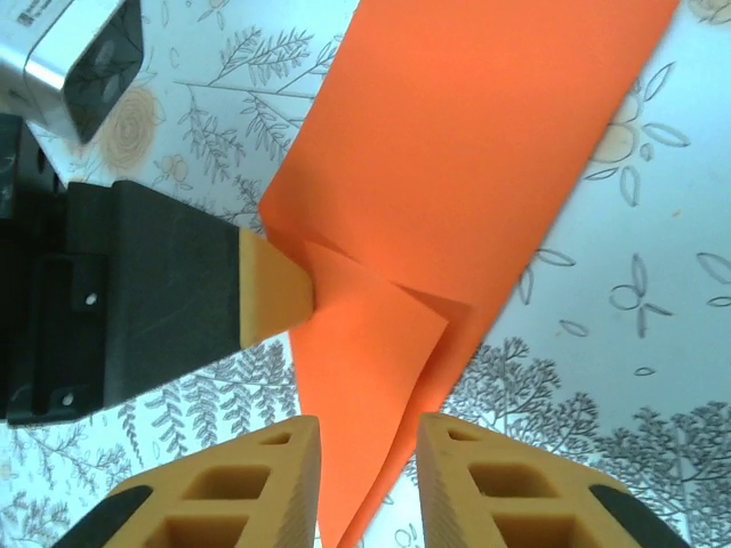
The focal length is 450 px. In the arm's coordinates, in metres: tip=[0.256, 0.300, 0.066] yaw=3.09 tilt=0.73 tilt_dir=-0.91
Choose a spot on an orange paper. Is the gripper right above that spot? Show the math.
Orange paper: pixel (458, 119)
Spot straight below the gripper: (452, 395)
Offset right in the image ≈ 0.004 m
Offset up in the image ≈ 0.086 m
Image right, in the arm's axes = (cos(yaw), sin(yaw)) = (cos(3.09), sin(3.09)) = (-0.999, 0.052)
Image up, in the arm's axes = (-sin(yaw), cos(yaw)) = (-0.052, -0.999)
Move = offset right × image right + offset up × image up = 0.004 × (-0.999, 0.052) + 0.086 × (-0.052, -0.999) = (-0.008, -0.086) m
Target = tip + move = (0.256, 0.300) + (-0.008, -0.086) = (0.248, 0.214) m
Distance to move = √((-0.008)² + (-0.086)²) = 0.086 m
Lined up (within 0.02 m)? 0.086 ≥ 0.02, so no
